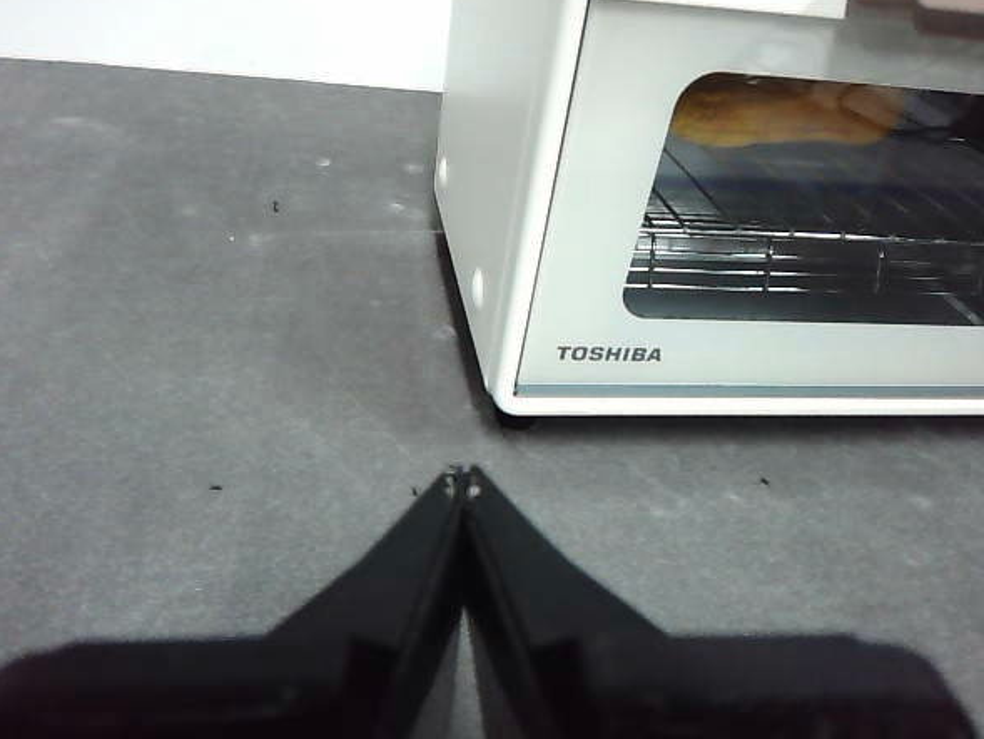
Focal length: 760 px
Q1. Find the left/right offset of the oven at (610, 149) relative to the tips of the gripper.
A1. 4.4 centimeters to the right

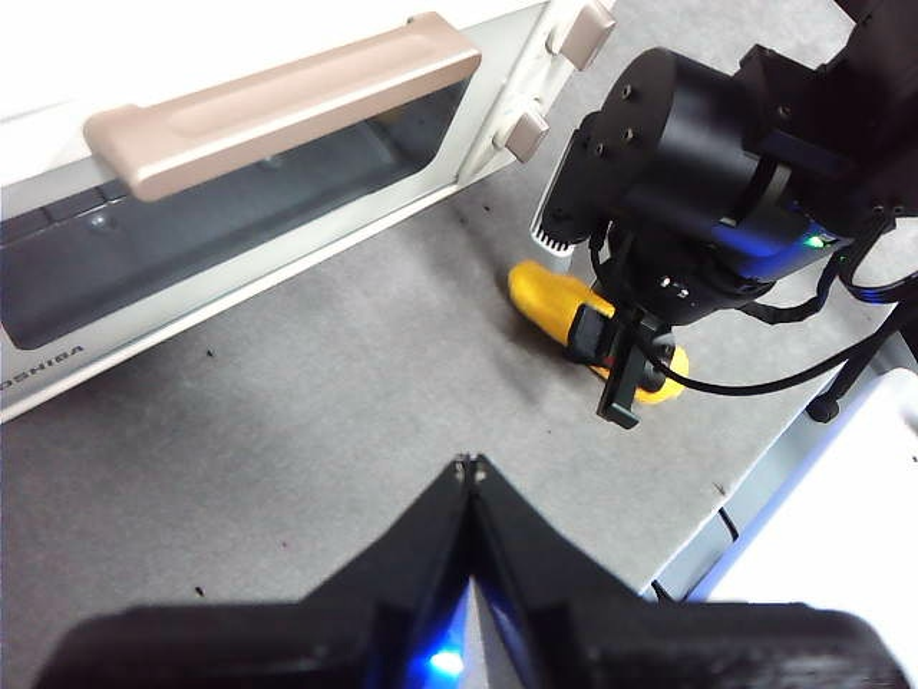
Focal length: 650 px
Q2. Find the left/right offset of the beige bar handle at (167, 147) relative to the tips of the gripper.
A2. 8.4 centimeters to the left

